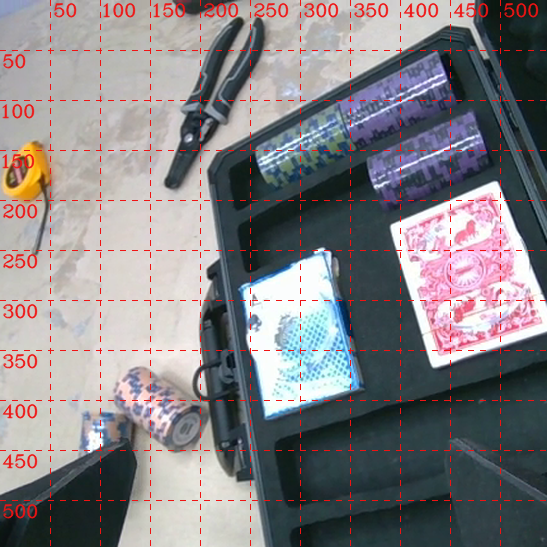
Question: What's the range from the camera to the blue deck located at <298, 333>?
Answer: roughly 13.2 in

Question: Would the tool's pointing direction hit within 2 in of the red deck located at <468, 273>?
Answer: nope

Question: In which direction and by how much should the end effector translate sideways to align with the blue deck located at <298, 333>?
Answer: 0.2 in right

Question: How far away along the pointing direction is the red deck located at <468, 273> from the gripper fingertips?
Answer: roughly 5.8 in

